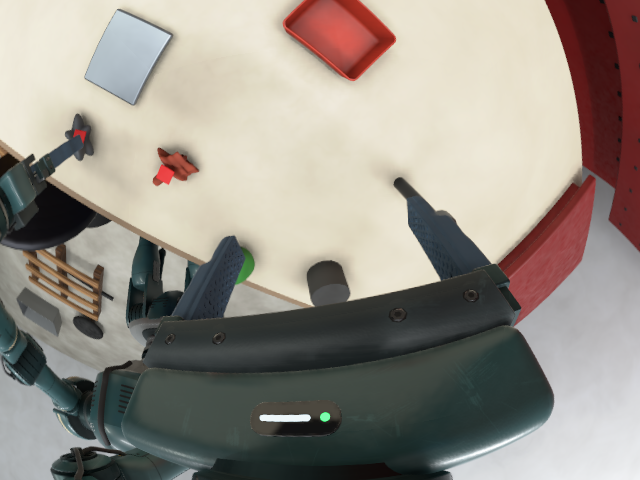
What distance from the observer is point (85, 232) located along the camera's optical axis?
1239 millimetres

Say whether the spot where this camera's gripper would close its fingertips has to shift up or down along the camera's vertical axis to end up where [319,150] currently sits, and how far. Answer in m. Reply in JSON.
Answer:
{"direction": "up", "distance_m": 0.144}

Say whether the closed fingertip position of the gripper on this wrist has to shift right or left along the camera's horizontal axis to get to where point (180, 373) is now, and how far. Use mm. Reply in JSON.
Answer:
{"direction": "left", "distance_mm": 40}

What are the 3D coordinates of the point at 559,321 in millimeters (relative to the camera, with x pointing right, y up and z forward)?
(1912, -651, 1198)

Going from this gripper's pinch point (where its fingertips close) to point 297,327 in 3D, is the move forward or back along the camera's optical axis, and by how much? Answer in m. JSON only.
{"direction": "back", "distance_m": 0.091}

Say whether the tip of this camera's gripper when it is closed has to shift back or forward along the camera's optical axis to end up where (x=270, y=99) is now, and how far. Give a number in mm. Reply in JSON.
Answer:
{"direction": "forward", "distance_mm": 171}

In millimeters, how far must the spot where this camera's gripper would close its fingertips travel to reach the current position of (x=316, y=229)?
343

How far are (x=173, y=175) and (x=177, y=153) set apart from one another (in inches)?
1.38

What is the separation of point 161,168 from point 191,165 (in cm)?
5.2

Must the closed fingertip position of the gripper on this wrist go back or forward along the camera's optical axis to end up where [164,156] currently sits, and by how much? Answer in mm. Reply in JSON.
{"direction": "forward", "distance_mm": 160}

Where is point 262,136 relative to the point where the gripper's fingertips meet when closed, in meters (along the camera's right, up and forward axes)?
(-0.092, 0.159, 0.206)

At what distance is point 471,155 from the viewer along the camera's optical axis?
441mm

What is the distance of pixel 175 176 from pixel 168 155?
46 millimetres

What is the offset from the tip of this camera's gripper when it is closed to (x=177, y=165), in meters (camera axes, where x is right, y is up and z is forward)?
(-0.227, 0.112, 0.178)

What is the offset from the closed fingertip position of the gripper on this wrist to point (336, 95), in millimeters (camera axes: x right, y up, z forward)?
(25, 220, 184)

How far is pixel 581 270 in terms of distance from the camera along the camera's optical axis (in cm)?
117.0

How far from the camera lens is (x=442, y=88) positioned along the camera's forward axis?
1.126 feet

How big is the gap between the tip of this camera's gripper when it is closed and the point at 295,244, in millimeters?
362

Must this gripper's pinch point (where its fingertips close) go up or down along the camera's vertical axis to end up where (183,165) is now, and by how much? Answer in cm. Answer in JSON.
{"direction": "up", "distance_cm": 11.3}

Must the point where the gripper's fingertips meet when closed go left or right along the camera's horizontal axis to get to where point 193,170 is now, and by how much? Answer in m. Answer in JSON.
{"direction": "left", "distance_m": 0.208}
